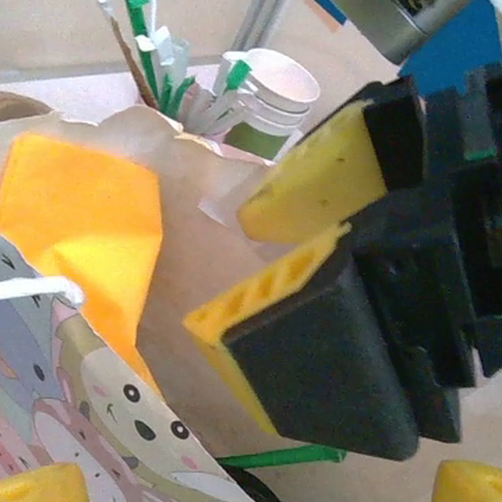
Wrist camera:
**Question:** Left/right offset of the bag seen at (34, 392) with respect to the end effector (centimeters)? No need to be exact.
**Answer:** Looks like 7 cm left.

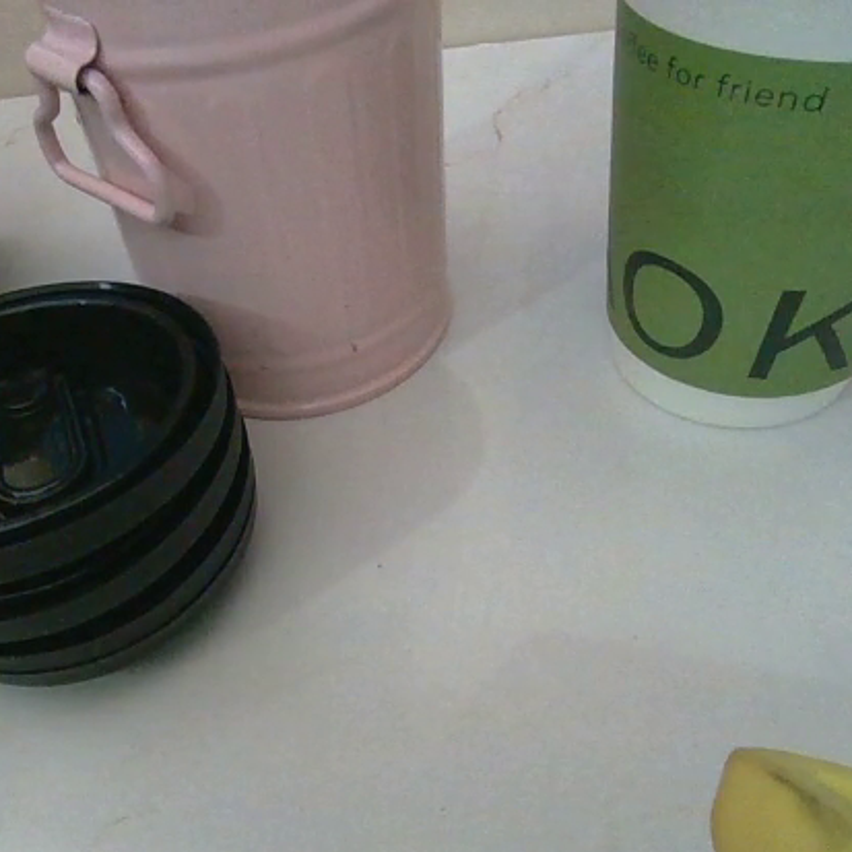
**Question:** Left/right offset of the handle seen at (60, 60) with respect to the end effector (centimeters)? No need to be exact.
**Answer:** Looks like 5 cm left.

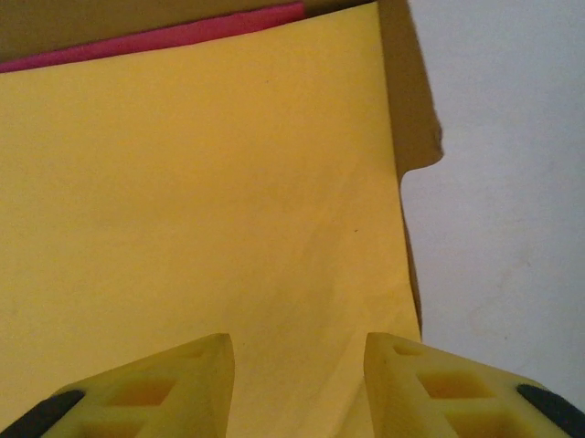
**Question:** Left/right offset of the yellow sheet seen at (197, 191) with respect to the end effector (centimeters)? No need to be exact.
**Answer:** Looks like 4 cm left.

